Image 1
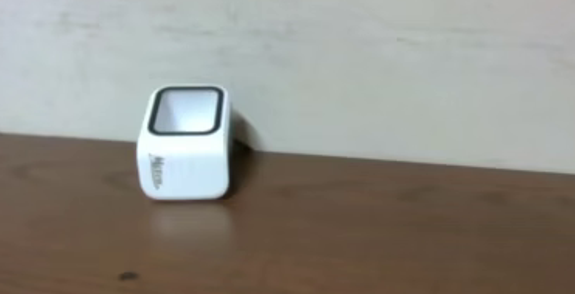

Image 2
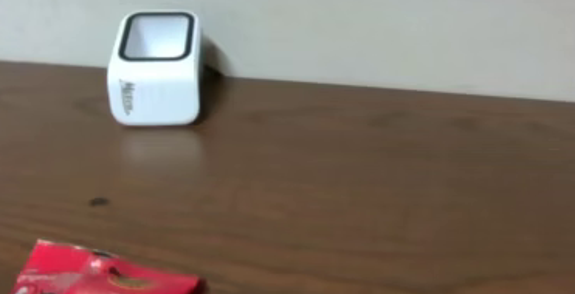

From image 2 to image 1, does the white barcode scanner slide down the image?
yes
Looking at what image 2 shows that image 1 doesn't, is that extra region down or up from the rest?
down
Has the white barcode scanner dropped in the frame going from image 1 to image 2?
no
